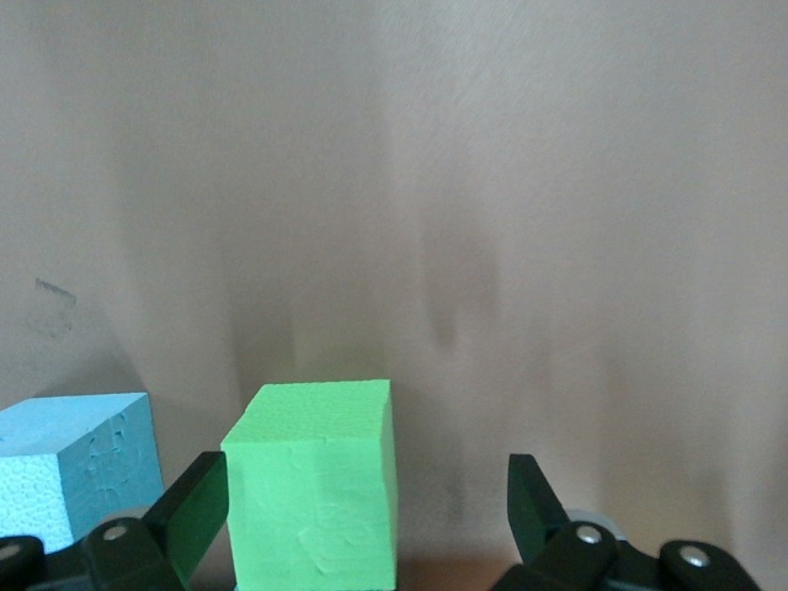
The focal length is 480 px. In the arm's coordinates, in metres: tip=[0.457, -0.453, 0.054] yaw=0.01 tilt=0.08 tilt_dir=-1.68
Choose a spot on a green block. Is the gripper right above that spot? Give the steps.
Green block: pixel (313, 486)
Where the gripper would land: (368, 477)
Error right in the image: about -0.019 m
Error up in the image: about -0.003 m
Image right, in the arm's axes = (cos(yaw), sin(yaw)) = (cos(0.01), sin(0.01)) = (1.000, 0.010)
Image up, in the arm's axes = (-sin(yaw), cos(yaw)) = (-0.010, 1.000)
Move = error right * image right + error up * image up = -0.019 * (1.000, 0.010) + (-0.003) * (-0.010, 1.000) = (-0.019, -0.003) m
Goal = tip + move = (0.457, -0.453) + (-0.019, -0.003) = (0.438, -0.456) m
Distance to move = sqrt((-0.019)^2 + (-0.003)^2) = 0.019 m
Lined up (within 0.02 m)? 0.019 < 0.02, so yes
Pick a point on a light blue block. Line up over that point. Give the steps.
Light blue block: pixel (73, 462)
Where the gripper would land: (368, 477)
Error right in the image: about -0.112 m
Error up in the image: about 0.001 m
Image right, in the arm's axes = (cos(yaw), sin(yaw)) = (cos(0.01), sin(0.01)) = (1.000, 0.010)
Image up, in the arm's axes = (-sin(yaw), cos(yaw)) = (-0.010, 1.000)
Move = error right * image right + error up * image up = -0.112 * (1.000, 0.010) + 0.001 * (-0.010, 1.000) = (-0.112, 0.000) m
Goal = tip + move = (0.457, -0.453) + (-0.112, 0.000) = (0.345, -0.453) m
Distance to move = sqrt((-0.112)^2 + 0.000^2) = 0.112 m
Lined up before moving (within 0.02 m)? 0.112 >= 0.02, so no
